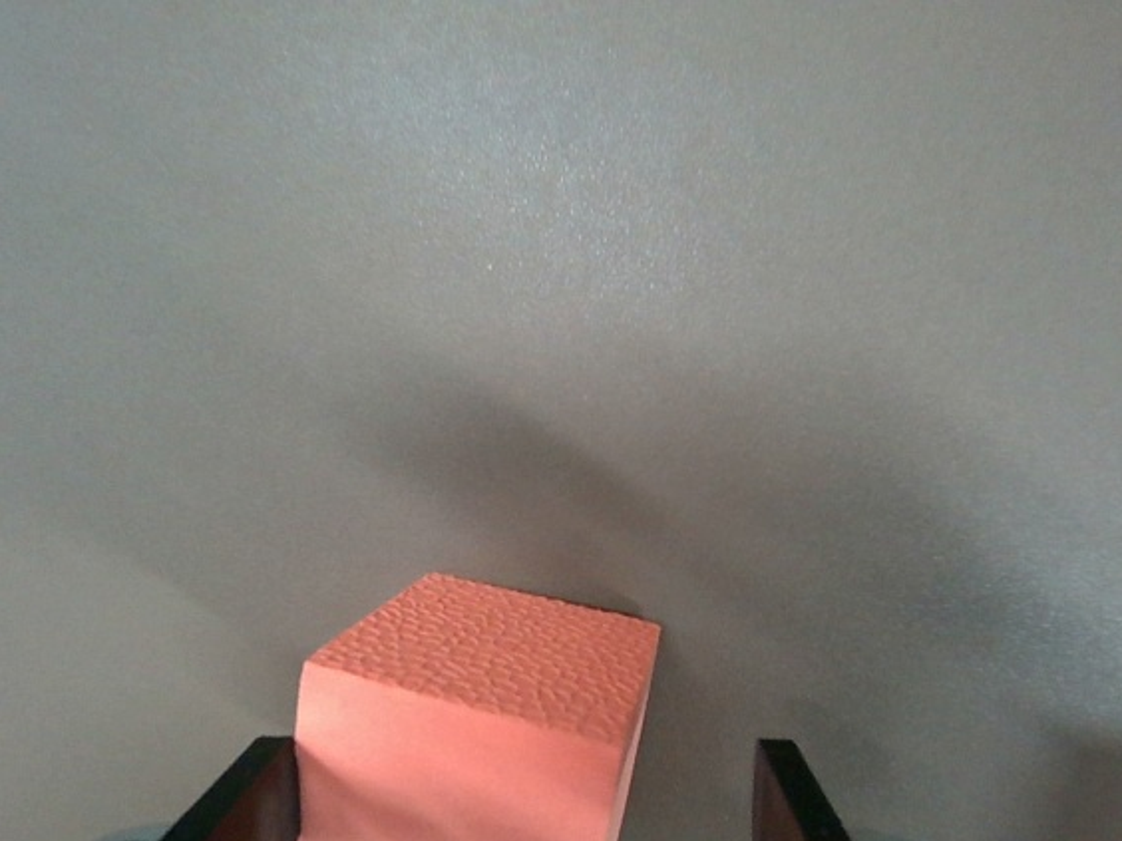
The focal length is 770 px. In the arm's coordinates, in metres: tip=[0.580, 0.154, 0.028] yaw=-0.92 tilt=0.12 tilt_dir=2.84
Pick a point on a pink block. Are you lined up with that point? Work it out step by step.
Pink block: at (472, 720)
Spot straight below the gripper: (528, 777)
Offset right in the picture ≈ -0.006 m
Offset up in the picture ≈ 0.023 m
Picture right, in the arm's axes = (cos(yaw), sin(yaw)) = (cos(-0.92), sin(-0.92)) = (0.606, -0.796)
Picture up, in the arm's axes = (-sin(yaw), cos(yaw)) = (0.796, 0.606)
Move = offset right * picture right + offset up * picture up = -0.006 * (0.606, -0.796) + 0.023 * (0.796, 0.606) = (0.015, 0.019) m
Target = tip + move = (0.580, 0.154) + (0.015, 0.019) = (0.595, 0.173) m
Length of the move = sqrt(0.015^2 + 0.019^2) = 0.024 m
Lined up (within 0.02 m)? 0.024 >= 0.02, so no
